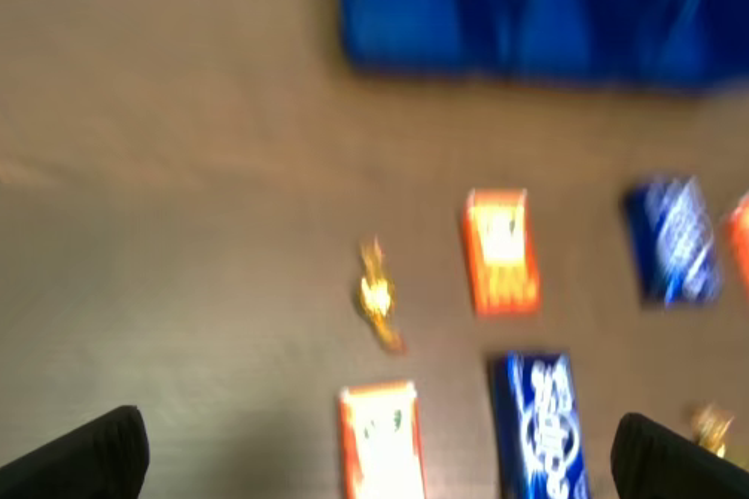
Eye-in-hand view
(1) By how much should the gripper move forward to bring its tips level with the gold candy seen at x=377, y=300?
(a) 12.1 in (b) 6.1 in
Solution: b
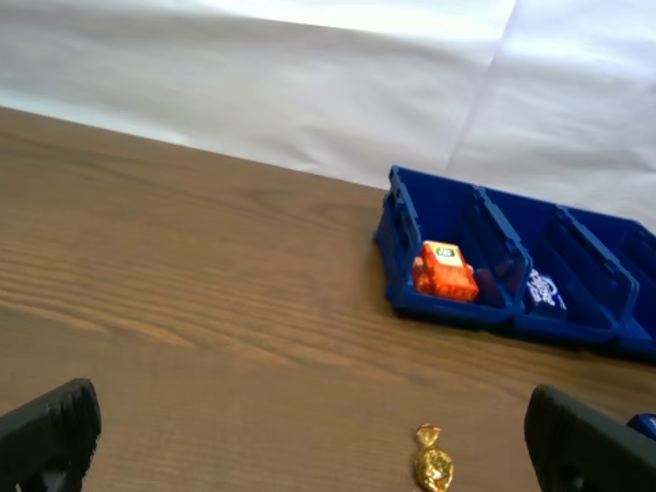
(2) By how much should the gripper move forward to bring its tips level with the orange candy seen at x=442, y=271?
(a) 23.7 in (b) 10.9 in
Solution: b
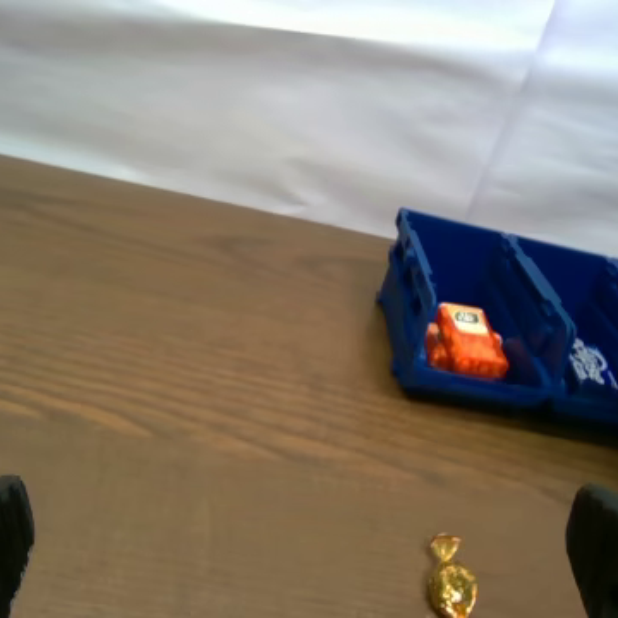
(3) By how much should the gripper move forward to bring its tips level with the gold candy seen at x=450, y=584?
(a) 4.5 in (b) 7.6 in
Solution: a
